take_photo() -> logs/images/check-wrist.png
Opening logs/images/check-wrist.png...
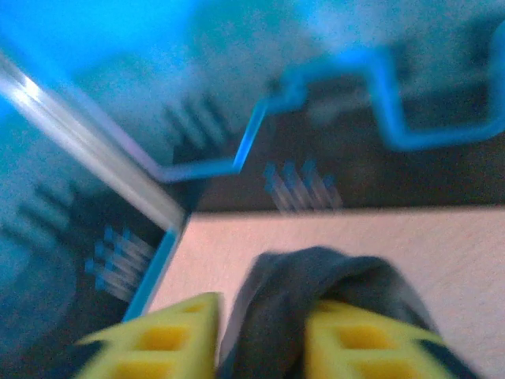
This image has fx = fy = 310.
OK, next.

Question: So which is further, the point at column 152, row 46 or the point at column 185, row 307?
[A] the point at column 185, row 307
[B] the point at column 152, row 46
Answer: [B] the point at column 152, row 46

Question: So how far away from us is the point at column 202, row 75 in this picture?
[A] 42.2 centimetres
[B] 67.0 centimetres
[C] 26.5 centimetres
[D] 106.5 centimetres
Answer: [A] 42.2 centimetres

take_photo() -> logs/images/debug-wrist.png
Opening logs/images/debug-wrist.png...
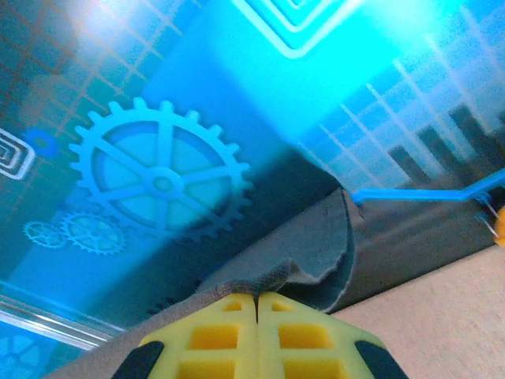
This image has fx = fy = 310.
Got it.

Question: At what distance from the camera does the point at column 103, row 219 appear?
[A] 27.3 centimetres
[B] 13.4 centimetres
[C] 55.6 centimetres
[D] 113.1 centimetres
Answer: [C] 55.6 centimetres

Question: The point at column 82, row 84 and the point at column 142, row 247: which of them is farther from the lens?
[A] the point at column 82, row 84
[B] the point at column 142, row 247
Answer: [B] the point at column 142, row 247

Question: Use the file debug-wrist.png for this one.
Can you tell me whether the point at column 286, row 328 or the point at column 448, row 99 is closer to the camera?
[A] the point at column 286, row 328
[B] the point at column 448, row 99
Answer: [A] the point at column 286, row 328

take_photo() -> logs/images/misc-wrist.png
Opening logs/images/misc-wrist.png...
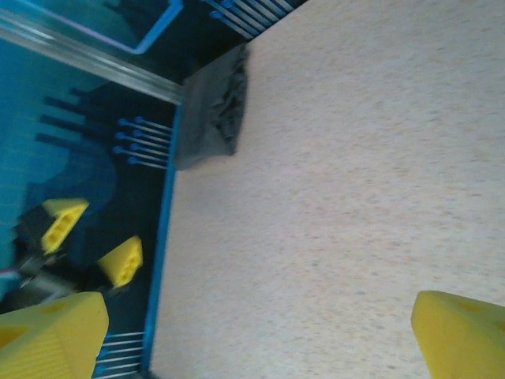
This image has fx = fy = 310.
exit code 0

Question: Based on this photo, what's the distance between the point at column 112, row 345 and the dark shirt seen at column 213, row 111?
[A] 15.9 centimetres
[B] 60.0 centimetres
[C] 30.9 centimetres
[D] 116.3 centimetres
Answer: [B] 60.0 centimetres

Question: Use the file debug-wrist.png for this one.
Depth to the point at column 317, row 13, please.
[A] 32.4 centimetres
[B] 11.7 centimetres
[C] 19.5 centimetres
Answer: [A] 32.4 centimetres

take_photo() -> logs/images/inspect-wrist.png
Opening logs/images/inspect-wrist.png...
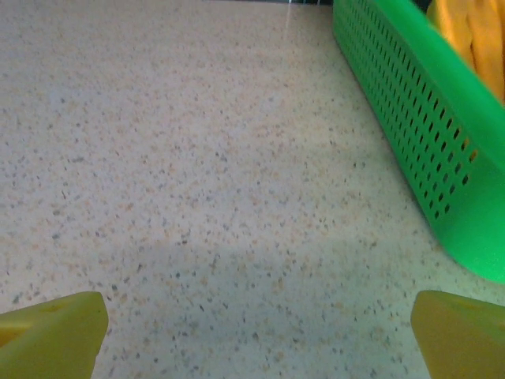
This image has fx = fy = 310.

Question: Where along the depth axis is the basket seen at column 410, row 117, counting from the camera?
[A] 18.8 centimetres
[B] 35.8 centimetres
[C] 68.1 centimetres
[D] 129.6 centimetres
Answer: [A] 18.8 centimetres

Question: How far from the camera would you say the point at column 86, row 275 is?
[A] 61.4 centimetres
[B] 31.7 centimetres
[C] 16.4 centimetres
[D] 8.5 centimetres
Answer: [C] 16.4 centimetres

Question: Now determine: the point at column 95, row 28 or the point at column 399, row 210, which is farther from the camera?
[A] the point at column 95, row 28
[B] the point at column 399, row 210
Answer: [A] the point at column 95, row 28

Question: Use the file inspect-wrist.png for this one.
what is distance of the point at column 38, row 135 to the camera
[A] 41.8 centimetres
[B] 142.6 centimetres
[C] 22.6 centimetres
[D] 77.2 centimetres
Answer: [C] 22.6 centimetres

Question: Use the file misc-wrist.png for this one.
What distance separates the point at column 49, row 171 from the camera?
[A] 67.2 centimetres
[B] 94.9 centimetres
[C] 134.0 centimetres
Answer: [A] 67.2 centimetres

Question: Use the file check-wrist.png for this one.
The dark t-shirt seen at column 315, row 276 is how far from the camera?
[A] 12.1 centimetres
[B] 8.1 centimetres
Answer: [B] 8.1 centimetres

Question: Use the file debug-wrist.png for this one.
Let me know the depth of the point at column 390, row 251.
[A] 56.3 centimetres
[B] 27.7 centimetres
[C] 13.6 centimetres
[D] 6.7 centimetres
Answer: [A] 56.3 centimetres

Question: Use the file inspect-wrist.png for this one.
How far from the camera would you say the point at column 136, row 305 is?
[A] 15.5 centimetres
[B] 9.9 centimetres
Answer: [A] 15.5 centimetres

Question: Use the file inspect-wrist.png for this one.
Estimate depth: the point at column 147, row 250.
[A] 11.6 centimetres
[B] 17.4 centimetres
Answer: [B] 17.4 centimetres

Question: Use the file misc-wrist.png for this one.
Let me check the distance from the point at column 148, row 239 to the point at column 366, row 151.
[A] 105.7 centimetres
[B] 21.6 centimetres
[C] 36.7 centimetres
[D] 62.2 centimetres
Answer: [D] 62.2 centimetres

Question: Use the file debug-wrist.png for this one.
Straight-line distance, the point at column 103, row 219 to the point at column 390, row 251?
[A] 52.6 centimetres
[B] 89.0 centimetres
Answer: [A] 52.6 centimetres

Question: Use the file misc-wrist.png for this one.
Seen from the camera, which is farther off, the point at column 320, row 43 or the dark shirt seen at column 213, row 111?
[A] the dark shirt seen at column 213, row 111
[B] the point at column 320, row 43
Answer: [A] the dark shirt seen at column 213, row 111

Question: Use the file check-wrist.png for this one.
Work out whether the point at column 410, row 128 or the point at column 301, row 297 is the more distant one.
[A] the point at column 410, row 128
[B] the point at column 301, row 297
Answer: [A] the point at column 410, row 128

